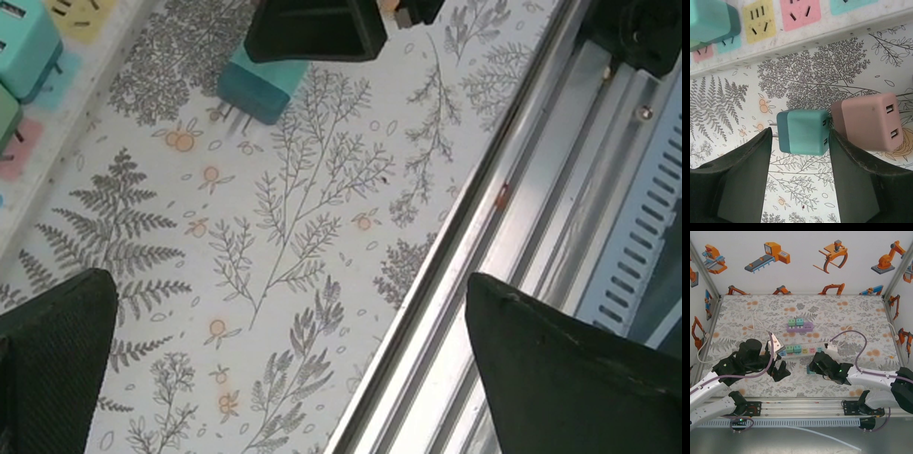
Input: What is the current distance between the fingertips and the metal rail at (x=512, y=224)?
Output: 26.9 cm, roughly.
